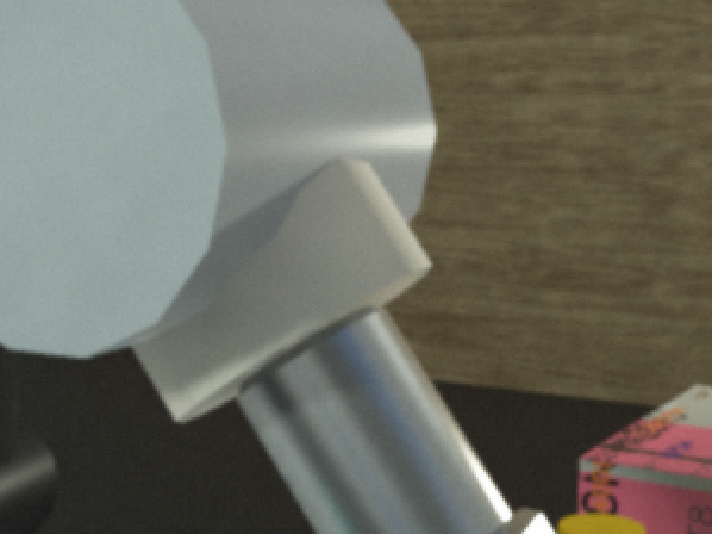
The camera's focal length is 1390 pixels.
depth of the surface at 191,244: 12.8 in
depth of the surface at 184,13: 12.5 in
depth of the surface at 372,389: 14.3 in
depth of the surface at 72,106: 13.2 in
